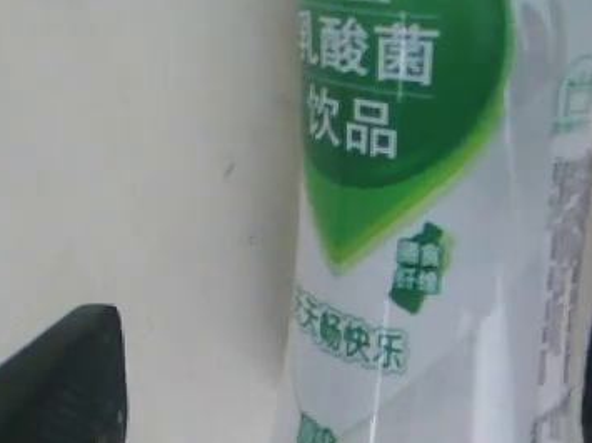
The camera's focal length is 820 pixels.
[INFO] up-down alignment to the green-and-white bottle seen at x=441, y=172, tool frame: 0.8 inches up
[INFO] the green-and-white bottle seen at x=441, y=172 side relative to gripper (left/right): right
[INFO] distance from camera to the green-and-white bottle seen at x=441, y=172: 5.4 inches
